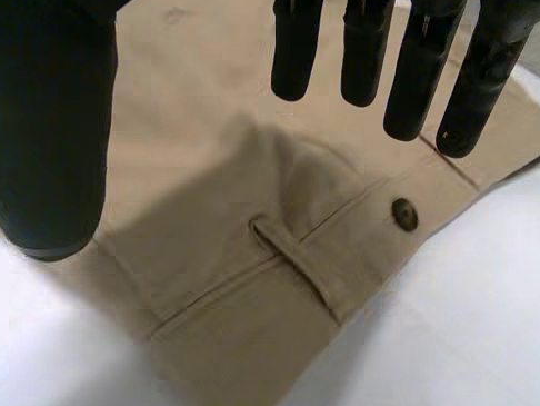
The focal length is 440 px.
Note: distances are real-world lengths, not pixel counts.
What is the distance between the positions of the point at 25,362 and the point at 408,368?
5.65 inches

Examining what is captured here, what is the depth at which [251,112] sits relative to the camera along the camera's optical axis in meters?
0.268

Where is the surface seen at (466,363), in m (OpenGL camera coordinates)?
(0.088, -0.072, -0.189)

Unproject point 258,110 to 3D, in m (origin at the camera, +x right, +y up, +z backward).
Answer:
(-0.007, 0.057, -0.272)

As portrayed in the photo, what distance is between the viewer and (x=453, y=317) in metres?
0.207

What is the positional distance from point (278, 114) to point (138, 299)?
0.524 feet

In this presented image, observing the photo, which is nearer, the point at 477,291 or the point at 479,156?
the point at 477,291

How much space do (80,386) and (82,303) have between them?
3.1 cm

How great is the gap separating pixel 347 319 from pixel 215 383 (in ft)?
0.205

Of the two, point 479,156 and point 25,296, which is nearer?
point 25,296

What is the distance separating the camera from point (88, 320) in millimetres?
160

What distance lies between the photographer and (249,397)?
0.499ft

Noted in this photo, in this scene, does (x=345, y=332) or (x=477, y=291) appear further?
(x=477, y=291)

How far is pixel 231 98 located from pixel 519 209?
8.35 inches

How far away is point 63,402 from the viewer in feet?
0.460

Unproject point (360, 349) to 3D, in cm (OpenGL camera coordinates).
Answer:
(3.8, -6.1, -17.8)

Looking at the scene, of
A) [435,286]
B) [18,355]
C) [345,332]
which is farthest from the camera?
[435,286]

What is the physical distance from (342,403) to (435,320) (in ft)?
0.227

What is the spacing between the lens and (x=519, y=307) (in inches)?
8.91

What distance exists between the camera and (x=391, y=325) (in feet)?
0.630

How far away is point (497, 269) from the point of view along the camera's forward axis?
0.798 feet

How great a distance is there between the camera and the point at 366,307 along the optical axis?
194 millimetres

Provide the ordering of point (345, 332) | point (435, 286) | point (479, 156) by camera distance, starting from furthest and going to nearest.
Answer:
point (479, 156) > point (435, 286) > point (345, 332)
